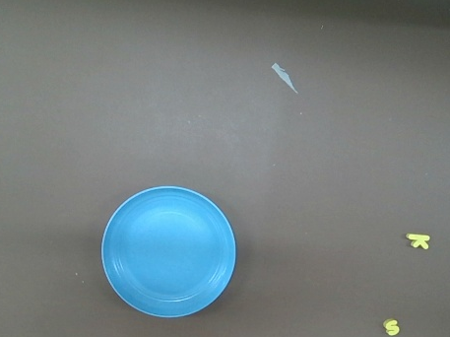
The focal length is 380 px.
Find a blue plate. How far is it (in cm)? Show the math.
Position in the image: (169, 250)
Edge pixels: (100, 252), (235, 252)
Apparent span = 235 - 100 = 135 px
Real span ≈ 19.9 cm
Distance = focal length · real span / apparent span = 380 · 19.9 / 135 = 56.0 cm
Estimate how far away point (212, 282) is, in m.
0.579
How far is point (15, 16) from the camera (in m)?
0.543
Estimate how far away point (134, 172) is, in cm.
57.3
